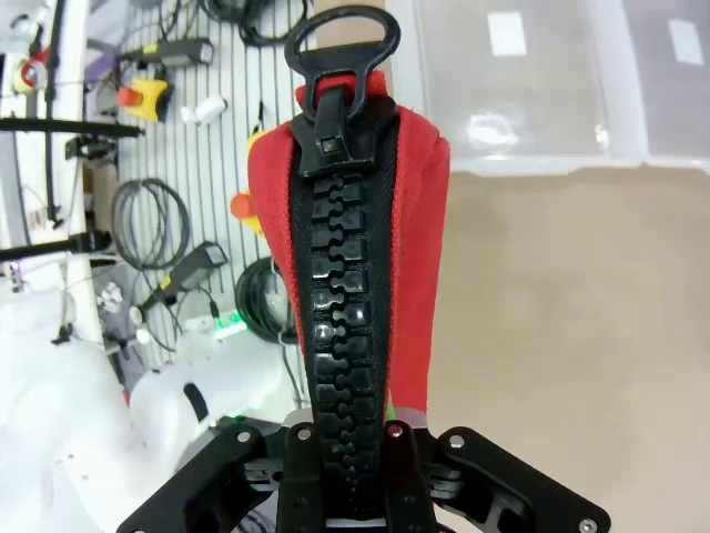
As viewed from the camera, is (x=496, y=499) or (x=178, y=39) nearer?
(x=496, y=499)

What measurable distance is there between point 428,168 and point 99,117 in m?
0.923

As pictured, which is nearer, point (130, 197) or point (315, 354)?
point (315, 354)

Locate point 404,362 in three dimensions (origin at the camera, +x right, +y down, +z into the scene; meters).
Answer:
(0.019, 0.033, 0.150)

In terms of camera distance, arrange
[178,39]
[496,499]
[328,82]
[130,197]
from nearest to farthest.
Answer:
[496,499]
[328,82]
[178,39]
[130,197]

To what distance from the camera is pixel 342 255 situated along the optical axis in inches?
3.74

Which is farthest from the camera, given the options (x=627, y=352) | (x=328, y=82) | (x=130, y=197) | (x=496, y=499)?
(x=130, y=197)

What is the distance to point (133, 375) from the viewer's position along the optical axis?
2.885ft

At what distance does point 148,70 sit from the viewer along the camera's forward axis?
2.196 ft

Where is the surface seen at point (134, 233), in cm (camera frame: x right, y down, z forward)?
(-48.1, -9.1, 78.9)

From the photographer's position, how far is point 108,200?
31.38 inches

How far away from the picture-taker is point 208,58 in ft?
2.056

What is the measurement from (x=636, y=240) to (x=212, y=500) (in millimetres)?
413

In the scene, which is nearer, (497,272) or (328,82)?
(328,82)

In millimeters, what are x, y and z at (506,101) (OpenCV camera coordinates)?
(152, -175, 362)

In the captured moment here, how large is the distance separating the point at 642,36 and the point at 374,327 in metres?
0.439

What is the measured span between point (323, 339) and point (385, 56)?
9.0cm

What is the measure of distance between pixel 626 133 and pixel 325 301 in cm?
33.7

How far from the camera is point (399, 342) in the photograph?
14.6 centimetres

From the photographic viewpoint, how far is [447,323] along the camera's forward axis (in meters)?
0.429

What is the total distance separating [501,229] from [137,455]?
500 mm

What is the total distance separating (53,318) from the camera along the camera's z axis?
0.690 metres

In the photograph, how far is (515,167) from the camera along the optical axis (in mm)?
307
